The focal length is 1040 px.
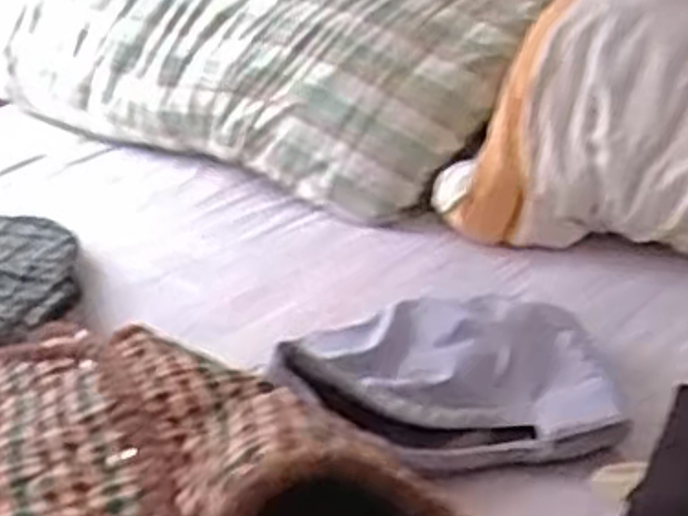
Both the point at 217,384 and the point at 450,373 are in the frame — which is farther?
the point at 450,373

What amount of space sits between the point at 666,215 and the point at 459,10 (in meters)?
0.419

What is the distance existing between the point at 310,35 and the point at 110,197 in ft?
1.210

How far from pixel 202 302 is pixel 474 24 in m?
0.528

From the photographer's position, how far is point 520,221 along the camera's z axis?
1251mm

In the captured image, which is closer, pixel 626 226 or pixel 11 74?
pixel 626 226

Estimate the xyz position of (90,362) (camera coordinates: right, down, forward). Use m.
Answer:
(-0.229, 0.095, 0.931)

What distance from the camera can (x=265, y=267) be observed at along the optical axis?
4.249ft

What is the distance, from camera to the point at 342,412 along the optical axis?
880 mm

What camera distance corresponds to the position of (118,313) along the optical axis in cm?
123.3

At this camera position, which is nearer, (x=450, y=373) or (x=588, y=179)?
(x=450, y=373)

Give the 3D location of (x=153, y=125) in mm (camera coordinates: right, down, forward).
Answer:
(-298, -206, 1611)

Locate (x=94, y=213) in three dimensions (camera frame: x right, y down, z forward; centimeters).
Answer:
(-34.4, -6.1, 141.8)

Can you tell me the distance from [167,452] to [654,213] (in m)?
0.688

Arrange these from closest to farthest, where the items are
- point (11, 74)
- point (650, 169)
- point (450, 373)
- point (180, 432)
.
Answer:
point (180, 432) → point (450, 373) → point (650, 169) → point (11, 74)

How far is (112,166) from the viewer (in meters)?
1.627

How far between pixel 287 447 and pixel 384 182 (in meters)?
0.808

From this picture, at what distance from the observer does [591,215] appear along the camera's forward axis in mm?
1234

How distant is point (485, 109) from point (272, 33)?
1.057 feet

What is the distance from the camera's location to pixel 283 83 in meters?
1.413

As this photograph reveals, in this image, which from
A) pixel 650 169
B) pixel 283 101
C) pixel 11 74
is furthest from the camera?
pixel 11 74

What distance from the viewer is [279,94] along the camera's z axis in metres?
1.397

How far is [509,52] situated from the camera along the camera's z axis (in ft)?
4.548
